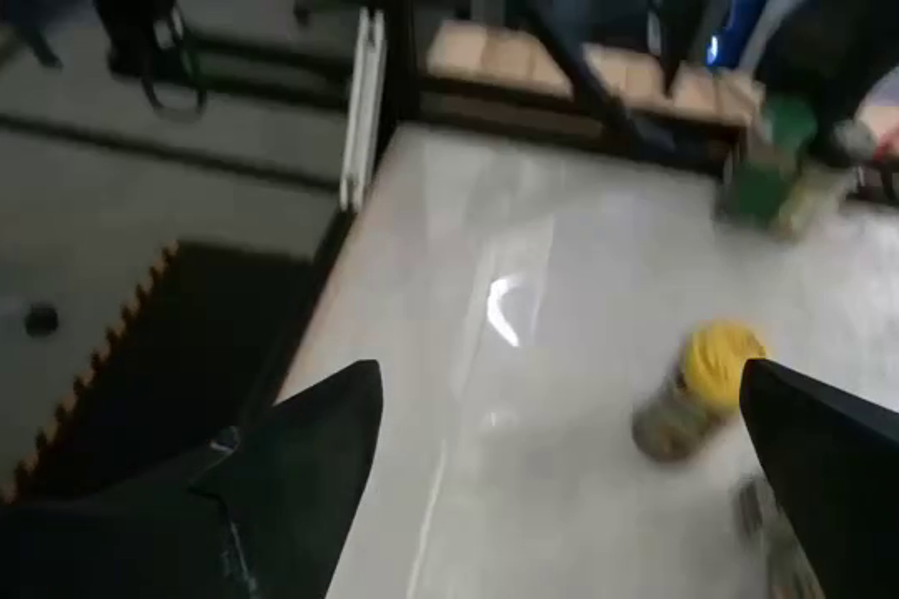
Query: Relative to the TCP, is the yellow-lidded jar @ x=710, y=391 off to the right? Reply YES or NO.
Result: YES
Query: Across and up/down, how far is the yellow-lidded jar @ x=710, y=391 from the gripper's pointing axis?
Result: 8.3 centimetres right, 8.2 centimetres down
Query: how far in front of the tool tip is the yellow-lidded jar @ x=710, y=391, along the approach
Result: 14.2 centimetres
